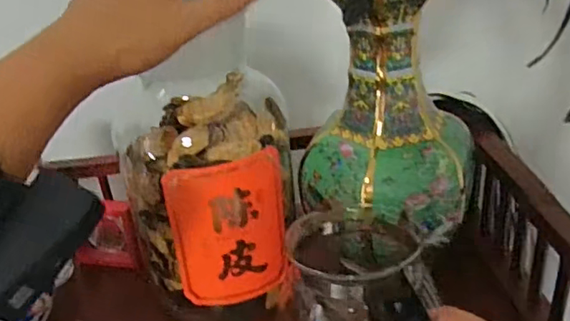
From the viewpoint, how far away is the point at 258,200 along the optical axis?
442 mm

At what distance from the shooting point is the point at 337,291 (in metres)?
0.379

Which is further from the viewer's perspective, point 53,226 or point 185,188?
point 53,226

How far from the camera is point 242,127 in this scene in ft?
1.572

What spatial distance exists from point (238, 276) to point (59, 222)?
211mm

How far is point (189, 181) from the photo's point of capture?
0.417 m

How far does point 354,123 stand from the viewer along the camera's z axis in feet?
1.533

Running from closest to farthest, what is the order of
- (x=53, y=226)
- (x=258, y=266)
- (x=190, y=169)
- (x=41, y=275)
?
(x=41, y=275)
(x=190, y=169)
(x=258, y=266)
(x=53, y=226)

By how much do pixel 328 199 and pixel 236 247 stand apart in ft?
0.287

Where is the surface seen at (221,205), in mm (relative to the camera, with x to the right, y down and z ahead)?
(-49, 35, 428)

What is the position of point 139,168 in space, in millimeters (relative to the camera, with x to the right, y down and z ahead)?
(-117, 7, 445)

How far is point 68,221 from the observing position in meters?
0.554

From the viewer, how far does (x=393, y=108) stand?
1.486 feet

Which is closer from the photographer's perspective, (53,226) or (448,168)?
(448,168)

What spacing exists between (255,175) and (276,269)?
0.088m

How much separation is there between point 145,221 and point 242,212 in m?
0.096

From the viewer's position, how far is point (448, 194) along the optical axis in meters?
0.451

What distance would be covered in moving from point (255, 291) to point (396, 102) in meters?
0.192

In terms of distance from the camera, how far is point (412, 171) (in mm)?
447

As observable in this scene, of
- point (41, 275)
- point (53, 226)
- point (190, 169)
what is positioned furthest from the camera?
point (53, 226)

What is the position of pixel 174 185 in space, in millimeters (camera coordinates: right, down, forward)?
(-83, 18, 414)

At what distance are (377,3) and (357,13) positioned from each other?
26mm
